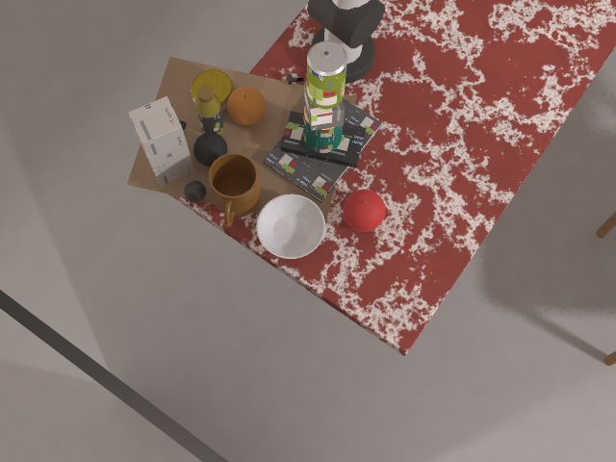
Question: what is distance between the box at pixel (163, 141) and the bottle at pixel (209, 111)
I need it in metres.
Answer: 0.14

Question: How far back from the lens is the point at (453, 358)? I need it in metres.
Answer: 2.36

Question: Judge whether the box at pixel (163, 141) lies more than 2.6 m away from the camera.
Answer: No.

